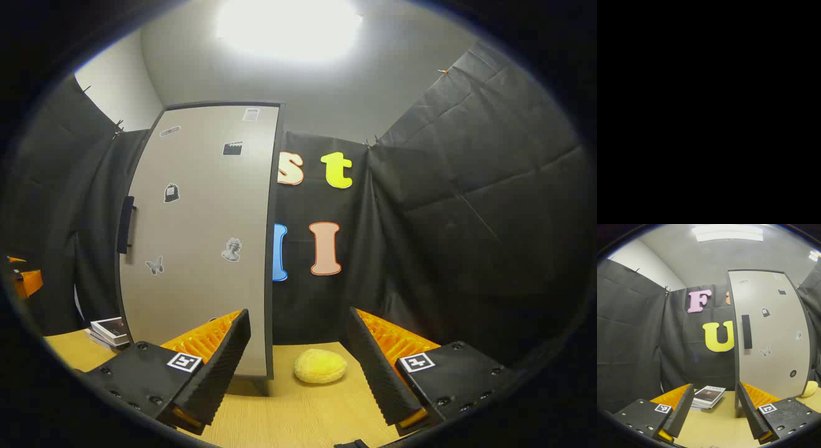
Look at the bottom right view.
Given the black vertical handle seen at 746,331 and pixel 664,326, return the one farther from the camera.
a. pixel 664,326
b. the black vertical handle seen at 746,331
a
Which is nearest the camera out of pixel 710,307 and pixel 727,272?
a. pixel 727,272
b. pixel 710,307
a
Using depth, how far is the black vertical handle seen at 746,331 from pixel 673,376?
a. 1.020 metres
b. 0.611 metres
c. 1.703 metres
a
